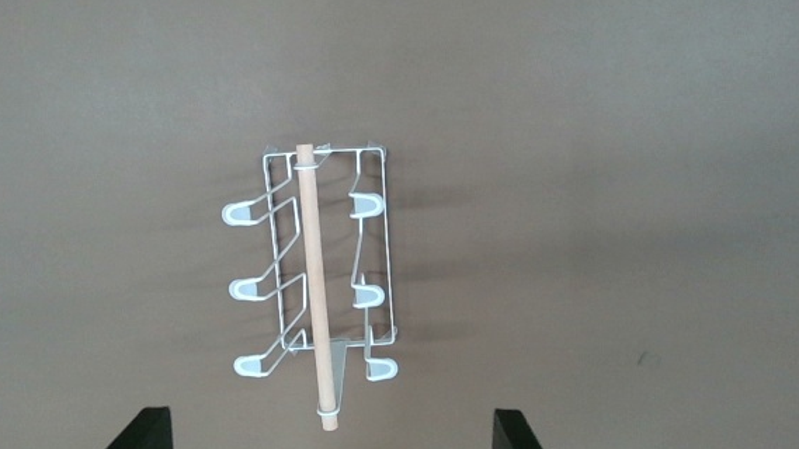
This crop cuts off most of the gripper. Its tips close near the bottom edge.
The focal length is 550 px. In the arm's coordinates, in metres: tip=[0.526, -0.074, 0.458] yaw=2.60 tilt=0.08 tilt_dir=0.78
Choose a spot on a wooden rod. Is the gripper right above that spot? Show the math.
Wooden rod: at (304, 152)
Where the gripper would land: (365, 224)
Gap right in the picture ≈ -0.043 m
Gap up in the picture ≈ 0.085 m
Picture right, in the arm's axes = (cos(yaw), sin(yaw)) = (cos(2.60), sin(2.60)) = (-0.857, 0.516)
Picture up, in the arm's axes = (-sin(yaw), cos(yaw)) = (-0.516, -0.857)
Move = gap right · picture right + gap up · picture up = -0.043 · (-0.857, 0.516) + 0.085 · (-0.516, -0.857) = (-0.007, -0.095) m
Target = tip + move = (0.526, -0.074) + (-0.007, -0.095) = (0.519, -0.169) m
Length of the move = √((-0.007)² + (-0.095)²) = 0.095 m
Lined up (within 0.02 m)? 0.095 ≥ 0.02, so no
